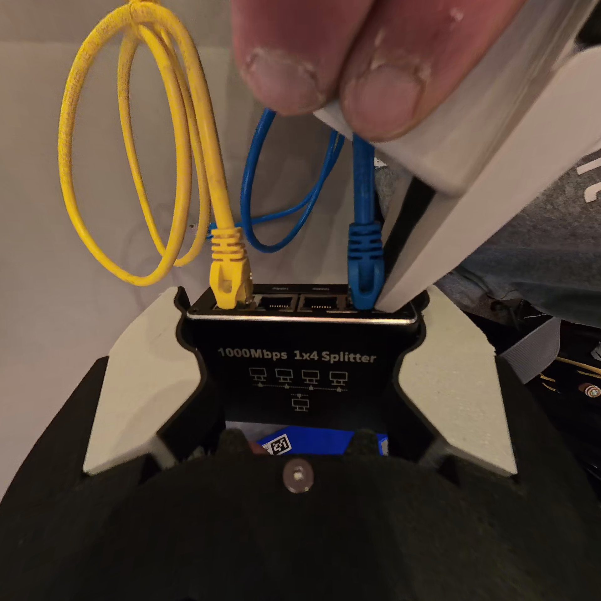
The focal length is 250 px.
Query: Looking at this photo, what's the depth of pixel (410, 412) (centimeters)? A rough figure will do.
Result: about 6 cm
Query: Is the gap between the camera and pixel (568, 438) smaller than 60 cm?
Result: no
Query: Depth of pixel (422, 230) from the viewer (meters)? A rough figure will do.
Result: about 0.07 m
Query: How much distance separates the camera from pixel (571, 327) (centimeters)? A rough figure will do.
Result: about 120 cm
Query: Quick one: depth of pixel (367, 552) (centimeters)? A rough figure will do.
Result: about 4 cm
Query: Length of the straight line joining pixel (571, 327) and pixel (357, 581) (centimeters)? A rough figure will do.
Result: about 174 cm
